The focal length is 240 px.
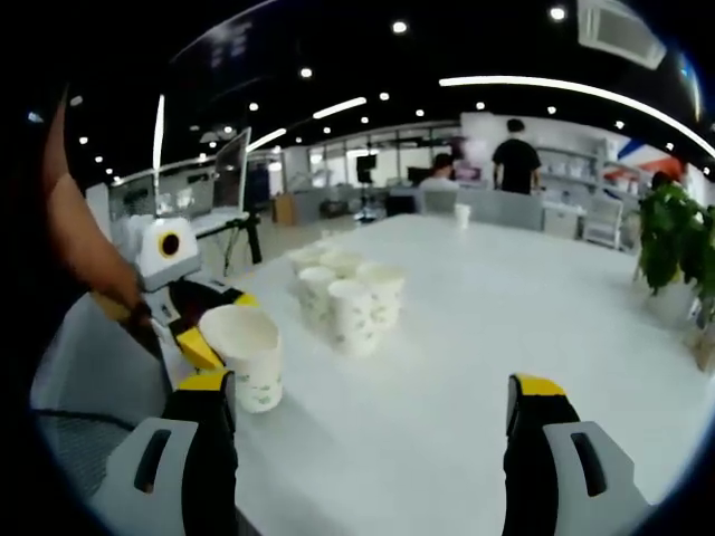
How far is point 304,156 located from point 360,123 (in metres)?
1.62

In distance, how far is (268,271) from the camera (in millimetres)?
577

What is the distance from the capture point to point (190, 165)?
4261mm

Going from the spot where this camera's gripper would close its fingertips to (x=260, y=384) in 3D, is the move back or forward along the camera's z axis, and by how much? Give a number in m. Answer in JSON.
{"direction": "forward", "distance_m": 0.025}

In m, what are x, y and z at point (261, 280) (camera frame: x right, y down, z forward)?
(-0.255, 0.022, 0.527)

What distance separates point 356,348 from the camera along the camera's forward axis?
0.29 meters

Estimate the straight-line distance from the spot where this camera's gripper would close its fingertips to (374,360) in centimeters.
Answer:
16.1

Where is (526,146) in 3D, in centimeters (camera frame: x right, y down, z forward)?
(154.8, -121.9, 167.3)

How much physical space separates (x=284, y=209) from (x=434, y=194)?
4.51 metres

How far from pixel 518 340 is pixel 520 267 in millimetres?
307

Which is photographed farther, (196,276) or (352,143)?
(352,143)

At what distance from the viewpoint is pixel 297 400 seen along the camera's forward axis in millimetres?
220

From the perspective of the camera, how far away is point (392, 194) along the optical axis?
447.4 centimetres

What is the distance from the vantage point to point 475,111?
3.62 metres

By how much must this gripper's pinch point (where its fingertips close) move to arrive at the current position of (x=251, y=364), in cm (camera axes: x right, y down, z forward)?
(-9.2, 0.9, 1.3)

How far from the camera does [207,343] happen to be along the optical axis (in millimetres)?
142

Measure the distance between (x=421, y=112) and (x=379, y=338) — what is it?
541.7 cm

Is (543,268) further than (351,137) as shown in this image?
No

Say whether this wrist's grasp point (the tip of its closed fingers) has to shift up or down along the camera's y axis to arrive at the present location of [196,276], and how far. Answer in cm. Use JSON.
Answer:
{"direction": "up", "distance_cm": 5.0}

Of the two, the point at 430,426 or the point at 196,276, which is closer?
the point at 430,426

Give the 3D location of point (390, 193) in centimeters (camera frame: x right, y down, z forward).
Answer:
(45.0, -155.4, 451.4)

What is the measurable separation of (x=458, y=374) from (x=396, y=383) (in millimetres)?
74

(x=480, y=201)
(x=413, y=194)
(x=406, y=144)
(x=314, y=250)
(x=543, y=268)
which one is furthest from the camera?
(x=406, y=144)

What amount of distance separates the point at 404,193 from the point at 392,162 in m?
1.53

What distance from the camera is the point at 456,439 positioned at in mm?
164

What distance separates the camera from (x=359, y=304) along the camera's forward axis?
0.886 feet

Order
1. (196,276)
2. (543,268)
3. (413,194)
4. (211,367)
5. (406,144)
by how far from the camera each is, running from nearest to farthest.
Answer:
(211,367) → (196,276) → (543,268) → (413,194) → (406,144)
